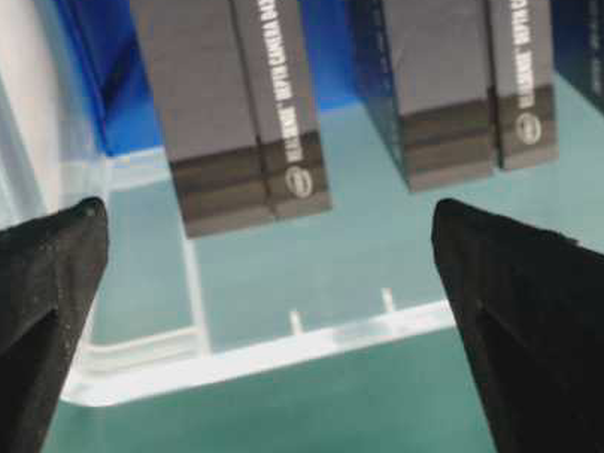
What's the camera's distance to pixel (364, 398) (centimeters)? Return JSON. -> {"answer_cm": 51.7}
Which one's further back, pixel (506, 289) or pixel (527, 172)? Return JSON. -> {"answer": "pixel (527, 172)"}
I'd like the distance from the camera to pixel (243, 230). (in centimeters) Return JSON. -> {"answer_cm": 34.9}
